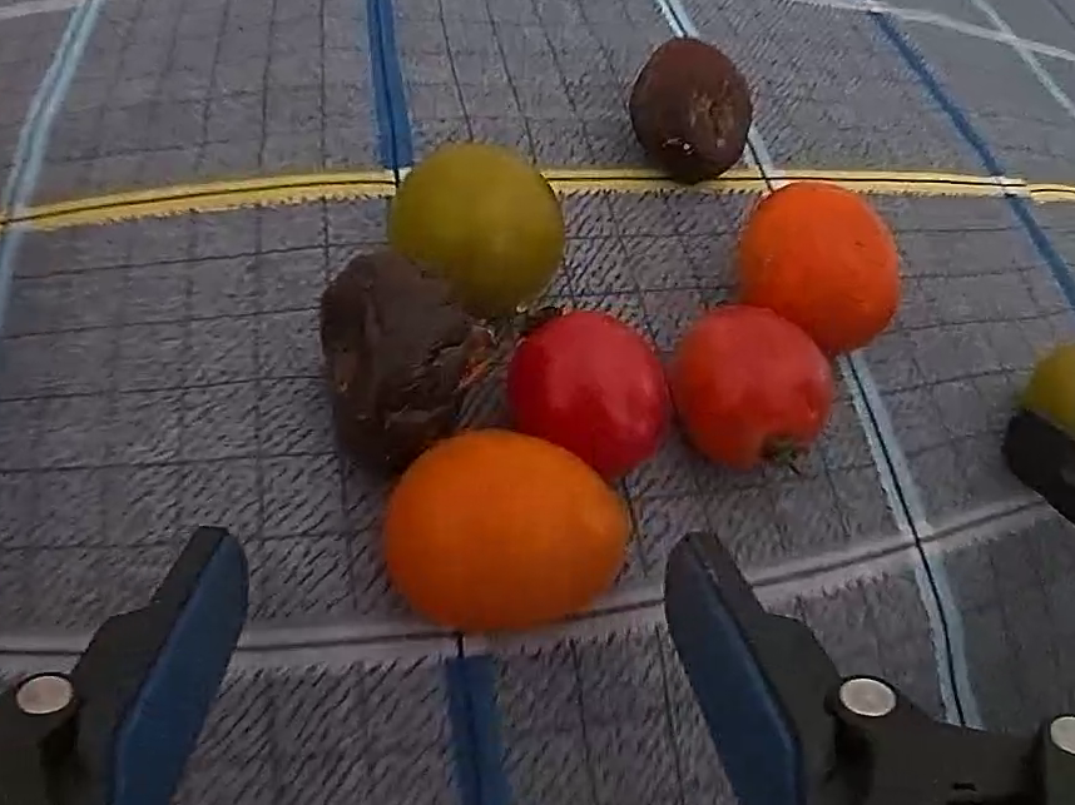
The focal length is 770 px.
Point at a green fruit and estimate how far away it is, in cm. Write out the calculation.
Location: (474, 212)
Endpoints: (415, 167), (552, 279)
Apparent size = √((552 - 415)² + (279 - 167)²) = 177 px
Actual size ≈ 3.5 cm
Depth = focal length · actual size / apparent size = 770 · 3.5 / 177 = 15.2 cm
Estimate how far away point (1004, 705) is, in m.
0.123
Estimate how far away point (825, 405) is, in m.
0.138
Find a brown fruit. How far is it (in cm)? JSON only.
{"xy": [404, 353], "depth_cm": 12.4}
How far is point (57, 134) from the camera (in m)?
0.192
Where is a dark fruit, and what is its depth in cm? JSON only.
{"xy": [689, 99], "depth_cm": 18.1}
